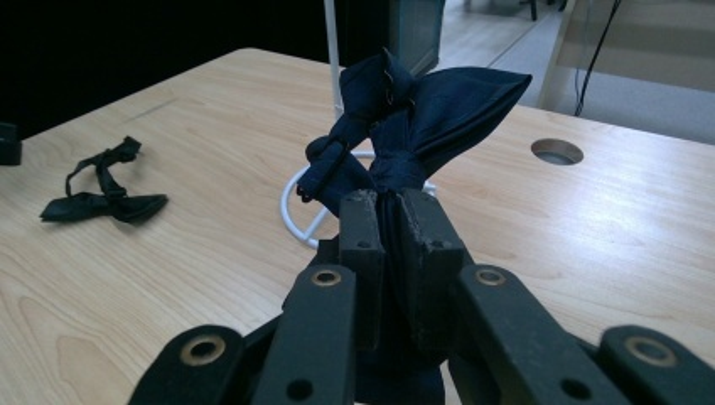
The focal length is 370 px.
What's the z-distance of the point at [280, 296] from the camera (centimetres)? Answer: Approximately 25.8 centimetres.
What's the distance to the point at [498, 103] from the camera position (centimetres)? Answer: Approximately 12.6 centimetres.
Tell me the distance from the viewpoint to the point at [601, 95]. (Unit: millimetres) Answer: Approximately 1840 millimetres.
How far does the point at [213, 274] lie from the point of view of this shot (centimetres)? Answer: Approximately 27.6 centimetres.
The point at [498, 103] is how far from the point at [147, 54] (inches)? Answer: Approximately 47.9 inches.
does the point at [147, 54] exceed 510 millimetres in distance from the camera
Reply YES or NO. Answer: YES.
